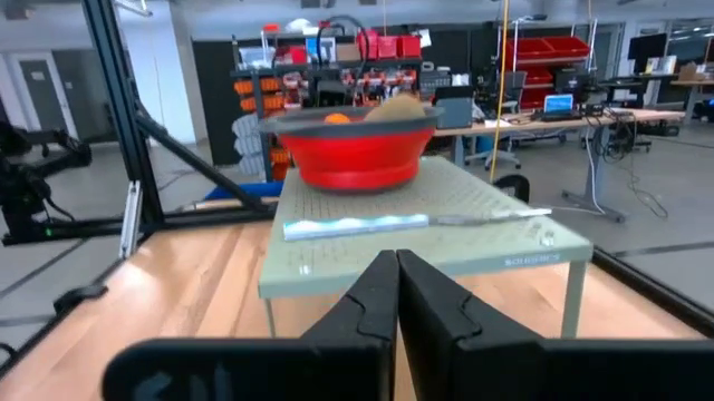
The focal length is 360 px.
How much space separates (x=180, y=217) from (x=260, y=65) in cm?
212.1

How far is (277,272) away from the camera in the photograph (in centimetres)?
23.5

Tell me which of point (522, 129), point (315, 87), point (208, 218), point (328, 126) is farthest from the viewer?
point (522, 129)

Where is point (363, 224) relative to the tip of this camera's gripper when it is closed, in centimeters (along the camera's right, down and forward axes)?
(-0.7, -0.1, 18.8)

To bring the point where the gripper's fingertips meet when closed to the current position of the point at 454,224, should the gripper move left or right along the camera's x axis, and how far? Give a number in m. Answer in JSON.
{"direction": "right", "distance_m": 0.069}

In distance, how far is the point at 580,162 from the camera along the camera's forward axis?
4196 mm

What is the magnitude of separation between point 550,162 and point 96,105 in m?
5.842

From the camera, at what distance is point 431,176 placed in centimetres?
43.8

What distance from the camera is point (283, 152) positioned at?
2754 millimetres

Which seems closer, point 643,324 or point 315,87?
point 643,324

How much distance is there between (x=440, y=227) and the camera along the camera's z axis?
293mm

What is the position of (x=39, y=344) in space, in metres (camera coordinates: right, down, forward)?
(-0.372, 0.166, 0.416)

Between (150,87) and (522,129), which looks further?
(150,87)

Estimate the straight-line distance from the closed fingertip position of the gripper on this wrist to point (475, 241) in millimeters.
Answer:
175

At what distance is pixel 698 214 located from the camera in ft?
8.661

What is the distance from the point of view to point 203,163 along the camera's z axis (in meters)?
0.705

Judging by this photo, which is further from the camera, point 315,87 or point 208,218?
point 208,218

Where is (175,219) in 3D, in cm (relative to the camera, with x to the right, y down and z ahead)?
(-38.0, 3.6, 74.7)

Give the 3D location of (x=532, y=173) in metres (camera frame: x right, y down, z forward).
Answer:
(1.912, -0.325, 3.937)

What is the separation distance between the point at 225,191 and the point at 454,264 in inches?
23.37

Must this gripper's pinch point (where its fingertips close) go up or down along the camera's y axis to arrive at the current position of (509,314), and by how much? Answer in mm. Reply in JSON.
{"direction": "down", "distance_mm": 112}

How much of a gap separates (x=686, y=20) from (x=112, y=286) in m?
6.566

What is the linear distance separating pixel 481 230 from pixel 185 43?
5.214 m

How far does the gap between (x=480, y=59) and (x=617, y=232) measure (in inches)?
122.42

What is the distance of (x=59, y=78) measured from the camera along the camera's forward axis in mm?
4541

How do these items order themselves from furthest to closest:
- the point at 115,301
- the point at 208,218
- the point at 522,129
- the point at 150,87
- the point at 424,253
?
the point at 150,87 > the point at 522,129 > the point at 208,218 > the point at 115,301 > the point at 424,253

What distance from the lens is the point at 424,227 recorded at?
0.295 meters
